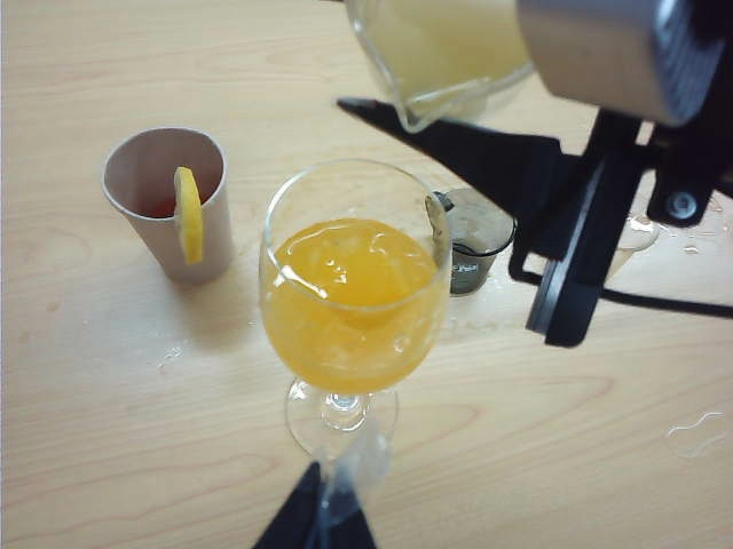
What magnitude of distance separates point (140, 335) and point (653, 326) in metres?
0.374

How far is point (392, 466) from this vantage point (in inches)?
12.90

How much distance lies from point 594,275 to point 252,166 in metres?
0.350

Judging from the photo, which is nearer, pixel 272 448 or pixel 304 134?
pixel 272 448

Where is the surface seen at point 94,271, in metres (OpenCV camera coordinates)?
(-0.204, -0.003, 0.379)

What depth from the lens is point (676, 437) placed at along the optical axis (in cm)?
35.3

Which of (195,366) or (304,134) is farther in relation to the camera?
(304,134)

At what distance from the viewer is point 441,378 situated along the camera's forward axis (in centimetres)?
36.0

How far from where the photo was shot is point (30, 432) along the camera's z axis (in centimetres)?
31.9

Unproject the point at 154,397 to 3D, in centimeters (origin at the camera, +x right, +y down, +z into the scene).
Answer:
(-14.3, 7.8, 33.7)

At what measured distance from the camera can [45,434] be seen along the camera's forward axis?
32.0cm

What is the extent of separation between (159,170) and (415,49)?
26.9 cm

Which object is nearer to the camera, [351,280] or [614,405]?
[351,280]

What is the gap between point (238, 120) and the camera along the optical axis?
469 mm

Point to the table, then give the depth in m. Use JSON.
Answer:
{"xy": [693, 430], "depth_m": 0.356}

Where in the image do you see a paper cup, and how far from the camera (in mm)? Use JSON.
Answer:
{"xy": [166, 200], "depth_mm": 374}

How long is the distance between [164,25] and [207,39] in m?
0.049

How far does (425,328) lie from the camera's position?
0.200m

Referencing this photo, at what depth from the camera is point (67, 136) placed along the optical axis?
1.451ft

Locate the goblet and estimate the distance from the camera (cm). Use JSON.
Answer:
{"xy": [349, 297], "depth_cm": 18.9}
